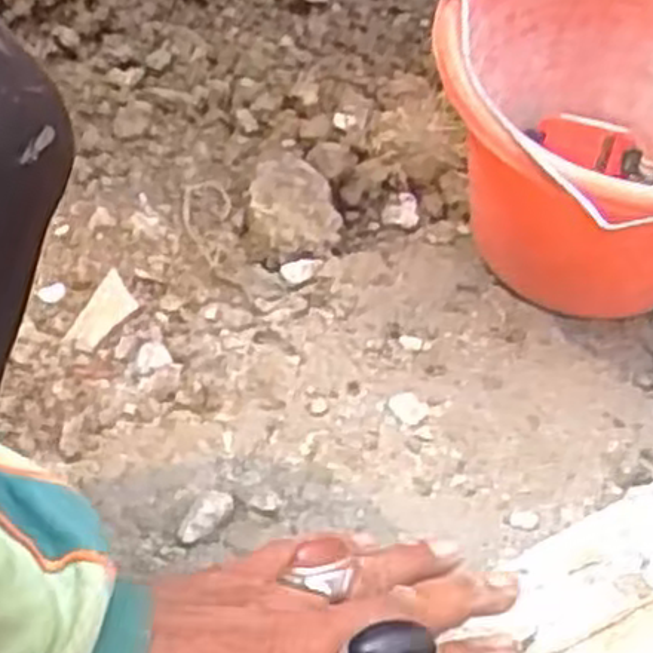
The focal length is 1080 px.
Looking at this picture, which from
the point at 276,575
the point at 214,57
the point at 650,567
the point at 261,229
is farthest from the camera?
the point at 214,57

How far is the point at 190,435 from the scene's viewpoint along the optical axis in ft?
2.124

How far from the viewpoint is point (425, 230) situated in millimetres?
762

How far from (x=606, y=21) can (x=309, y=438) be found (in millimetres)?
356

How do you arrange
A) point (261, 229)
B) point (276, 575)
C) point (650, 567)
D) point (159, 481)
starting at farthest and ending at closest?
1. point (261, 229)
2. point (159, 481)
3. point (650, 567)
4. point (276, 575)

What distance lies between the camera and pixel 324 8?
83.8cm

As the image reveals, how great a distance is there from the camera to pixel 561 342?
0.693 metres

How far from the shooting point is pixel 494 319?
71.0cm

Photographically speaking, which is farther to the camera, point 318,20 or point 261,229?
point 318,20

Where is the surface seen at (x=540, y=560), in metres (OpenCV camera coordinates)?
(0.113, 0.123, 0.562)

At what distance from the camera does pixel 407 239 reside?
2.494 ft

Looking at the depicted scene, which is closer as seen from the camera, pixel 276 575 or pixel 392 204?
pixel 276 575

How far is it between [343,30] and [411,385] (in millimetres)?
312

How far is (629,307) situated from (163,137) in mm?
345

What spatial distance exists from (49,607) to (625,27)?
58.4cm

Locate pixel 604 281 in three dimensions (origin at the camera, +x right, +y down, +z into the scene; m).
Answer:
(0.176, -0.029, 0.681)

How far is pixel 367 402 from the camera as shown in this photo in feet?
2.173

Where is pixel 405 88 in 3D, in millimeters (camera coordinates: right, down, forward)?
(60, -180, 826)

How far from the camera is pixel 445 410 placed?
2.139ft

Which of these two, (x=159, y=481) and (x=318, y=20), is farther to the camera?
(x=318, y=20)

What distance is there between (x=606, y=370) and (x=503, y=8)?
24.3 cm

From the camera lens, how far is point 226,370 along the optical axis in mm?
679

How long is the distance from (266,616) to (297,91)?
0.492m
